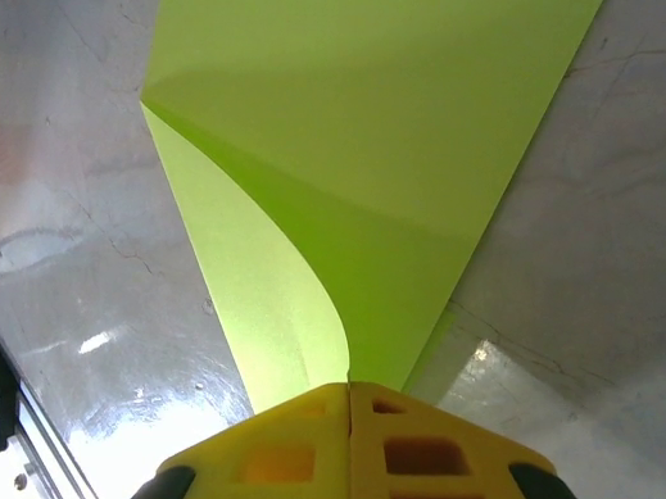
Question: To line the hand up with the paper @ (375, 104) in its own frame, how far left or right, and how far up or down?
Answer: 6 millimeters right, 47 millimeters up.

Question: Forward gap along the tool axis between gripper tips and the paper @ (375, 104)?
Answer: 44 millimeters.

